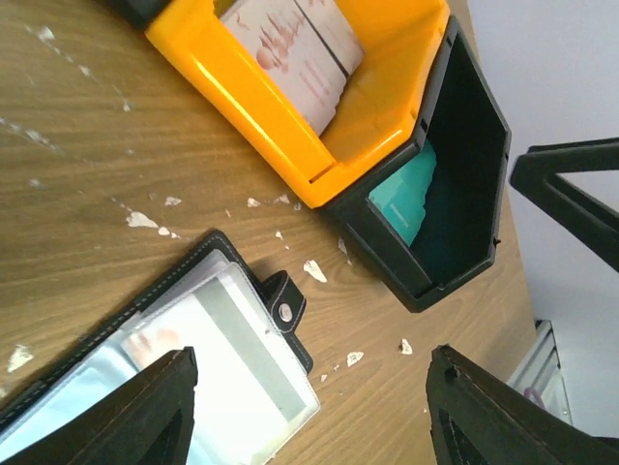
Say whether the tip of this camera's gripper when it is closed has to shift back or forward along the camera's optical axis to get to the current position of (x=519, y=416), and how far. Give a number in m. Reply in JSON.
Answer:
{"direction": "back", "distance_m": 0.035}

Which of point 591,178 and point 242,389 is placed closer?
point 242,389

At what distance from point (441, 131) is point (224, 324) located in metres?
0.266

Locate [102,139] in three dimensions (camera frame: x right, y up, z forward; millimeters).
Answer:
(-92, 43, 169)

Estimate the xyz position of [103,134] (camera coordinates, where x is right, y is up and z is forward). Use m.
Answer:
(-0.092, 0.046, 0.170)

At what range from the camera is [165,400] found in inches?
3.07

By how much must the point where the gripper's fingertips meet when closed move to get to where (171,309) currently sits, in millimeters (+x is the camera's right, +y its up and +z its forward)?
(-62, 2, 74)

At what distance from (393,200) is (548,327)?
17.69 inches

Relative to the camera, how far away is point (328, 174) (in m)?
0.207

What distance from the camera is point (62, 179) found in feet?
0.512

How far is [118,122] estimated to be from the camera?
0.175 meters

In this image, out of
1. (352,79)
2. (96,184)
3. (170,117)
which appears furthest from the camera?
(352,79)

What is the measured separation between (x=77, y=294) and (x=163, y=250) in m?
0.041

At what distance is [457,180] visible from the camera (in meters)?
0.329

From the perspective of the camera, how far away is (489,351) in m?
0.430

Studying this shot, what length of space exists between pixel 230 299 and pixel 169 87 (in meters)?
0.114

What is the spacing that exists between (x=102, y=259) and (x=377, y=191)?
7.50 inches

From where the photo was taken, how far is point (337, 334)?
258 millimetres

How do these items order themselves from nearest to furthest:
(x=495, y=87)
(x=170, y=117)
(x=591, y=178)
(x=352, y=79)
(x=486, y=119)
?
(x=170, y=117)
(x=352, y=79)
(x=486, y=119)
(x=591, y=178)
(x=495, y=87)

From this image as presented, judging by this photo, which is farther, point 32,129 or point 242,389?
point 242,389

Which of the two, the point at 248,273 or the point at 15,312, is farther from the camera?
the point at 248,273

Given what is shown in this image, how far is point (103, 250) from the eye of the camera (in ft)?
0.537

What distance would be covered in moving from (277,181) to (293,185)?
0.107 ft

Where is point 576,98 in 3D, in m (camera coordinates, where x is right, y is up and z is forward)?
(0.360, 0.185, 0.502)

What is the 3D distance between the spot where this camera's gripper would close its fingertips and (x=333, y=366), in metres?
0.166

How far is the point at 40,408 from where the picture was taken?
0.138 metres

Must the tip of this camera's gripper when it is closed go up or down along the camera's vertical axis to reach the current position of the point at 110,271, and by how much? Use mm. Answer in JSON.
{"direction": "up", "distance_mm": 19}
